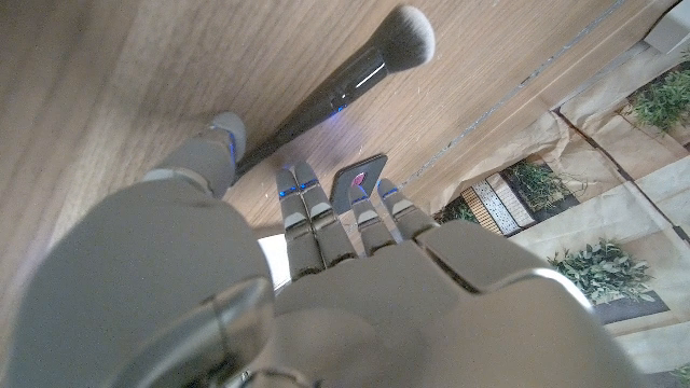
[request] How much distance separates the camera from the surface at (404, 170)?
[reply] ~34.3 centimeters
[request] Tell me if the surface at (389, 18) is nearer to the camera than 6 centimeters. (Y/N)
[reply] N
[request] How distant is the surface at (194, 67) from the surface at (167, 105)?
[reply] ~2.1 centimeters
